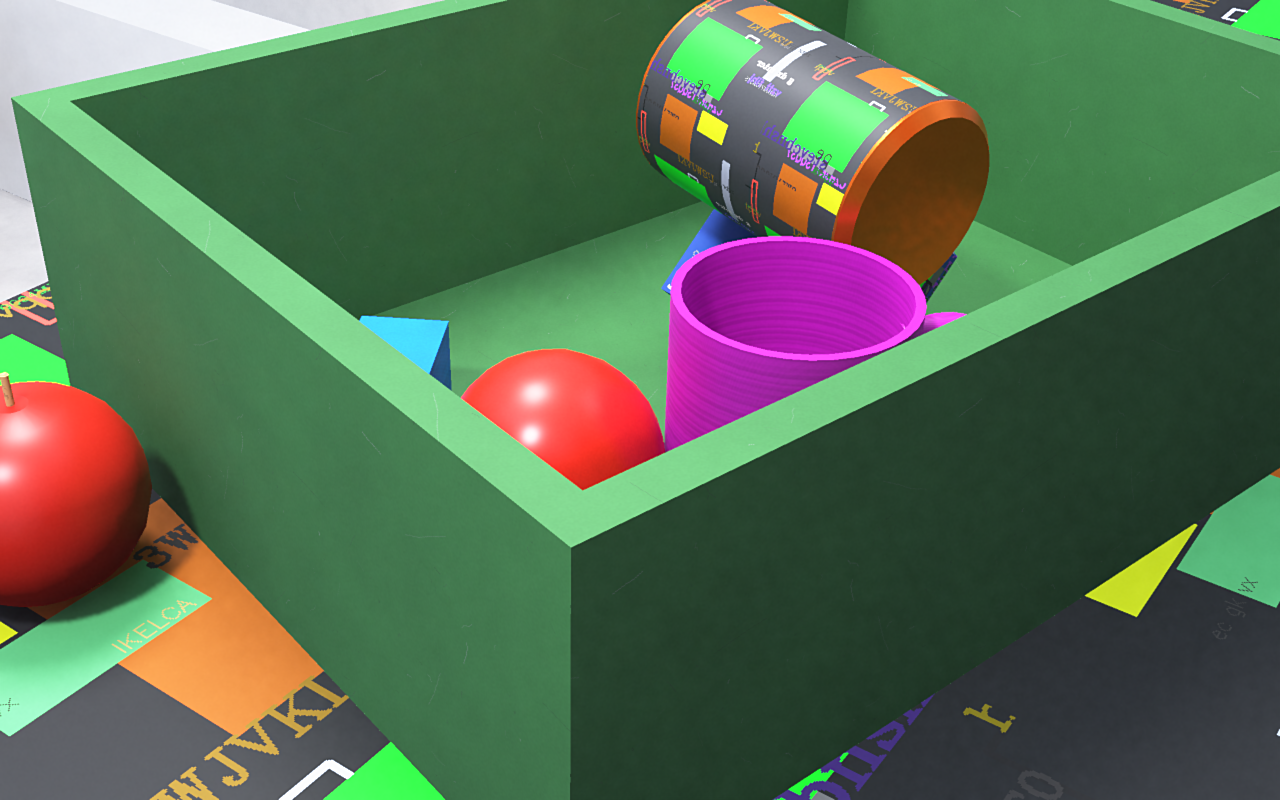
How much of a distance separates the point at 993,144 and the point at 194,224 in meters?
0.39

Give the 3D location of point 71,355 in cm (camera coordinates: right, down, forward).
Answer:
(-20.3, -1.6, 55.2)

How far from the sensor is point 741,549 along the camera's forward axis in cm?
35.6

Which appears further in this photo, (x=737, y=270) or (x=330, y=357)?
(x=737, y=270)

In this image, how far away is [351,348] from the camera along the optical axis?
0.38 m

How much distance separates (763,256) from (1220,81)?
22.5cm

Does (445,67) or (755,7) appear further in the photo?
(445,67)

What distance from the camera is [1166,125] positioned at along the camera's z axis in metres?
0.62

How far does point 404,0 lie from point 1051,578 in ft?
5.09

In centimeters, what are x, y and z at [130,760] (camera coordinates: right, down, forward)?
(-14.0, 9.9, 42.4)

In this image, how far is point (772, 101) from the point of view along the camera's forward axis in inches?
20.24

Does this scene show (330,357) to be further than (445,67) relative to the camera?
No

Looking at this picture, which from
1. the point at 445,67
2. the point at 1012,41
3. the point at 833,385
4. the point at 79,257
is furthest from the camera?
the point at 1012,41

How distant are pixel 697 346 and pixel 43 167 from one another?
0.747 feet

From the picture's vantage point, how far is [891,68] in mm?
518

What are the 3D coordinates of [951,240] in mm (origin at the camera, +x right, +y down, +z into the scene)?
(108, -55, 536)

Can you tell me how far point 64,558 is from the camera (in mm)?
448

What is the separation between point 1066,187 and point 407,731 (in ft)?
1.29

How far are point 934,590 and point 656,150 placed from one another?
0.21 metres

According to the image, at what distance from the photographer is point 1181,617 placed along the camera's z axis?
0.49 m

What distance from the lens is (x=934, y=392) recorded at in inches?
14.98

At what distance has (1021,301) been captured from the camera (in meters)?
0.41

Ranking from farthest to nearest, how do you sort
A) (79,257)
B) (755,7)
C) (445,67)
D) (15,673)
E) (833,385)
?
(445,67)
(755,7)
(79,257)
(15,673)
(833,385)
